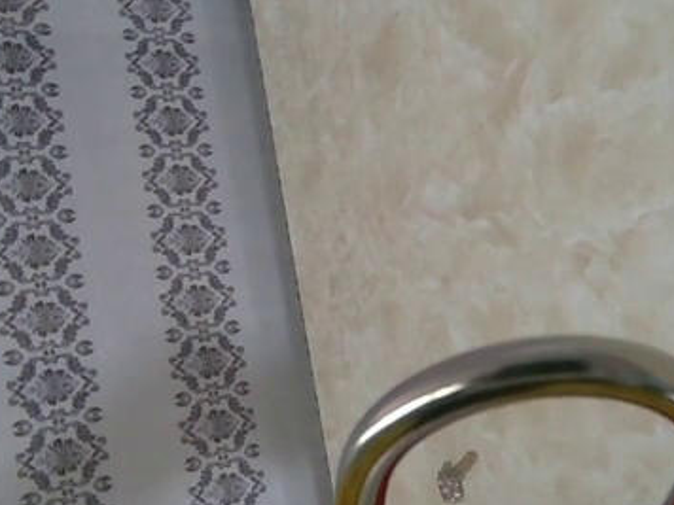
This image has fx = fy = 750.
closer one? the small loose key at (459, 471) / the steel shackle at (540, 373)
the steel shackle

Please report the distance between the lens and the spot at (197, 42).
0.789 m

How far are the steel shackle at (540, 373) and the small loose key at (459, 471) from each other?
0.430 m

